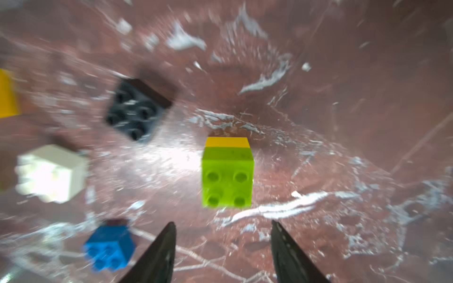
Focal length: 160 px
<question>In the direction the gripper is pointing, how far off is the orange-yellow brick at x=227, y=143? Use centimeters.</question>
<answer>4.2</answer>
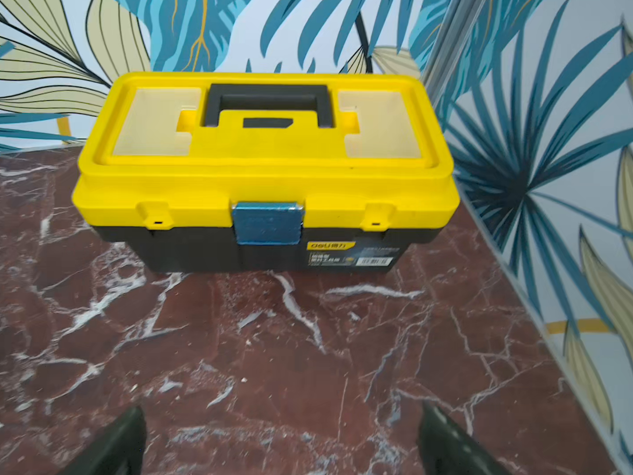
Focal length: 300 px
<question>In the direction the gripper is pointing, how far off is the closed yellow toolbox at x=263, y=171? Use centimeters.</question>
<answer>19.7</answer>
